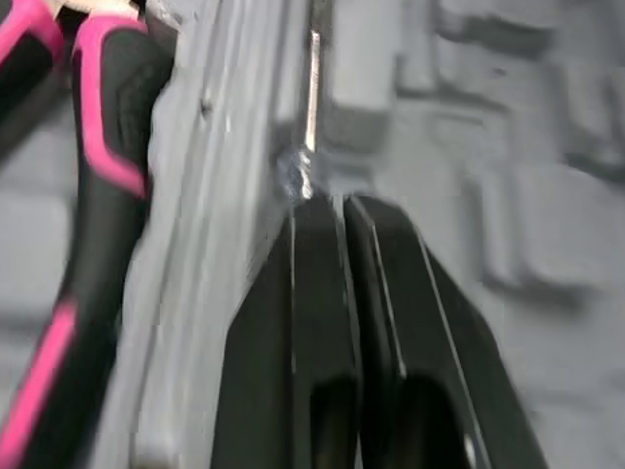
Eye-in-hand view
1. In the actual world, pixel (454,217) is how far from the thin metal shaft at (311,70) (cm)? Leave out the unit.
5.2
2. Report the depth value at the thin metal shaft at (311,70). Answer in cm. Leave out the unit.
13.1
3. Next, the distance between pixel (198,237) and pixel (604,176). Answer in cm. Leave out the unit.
11.5
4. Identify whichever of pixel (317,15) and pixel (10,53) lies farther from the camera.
pixel (317,15)
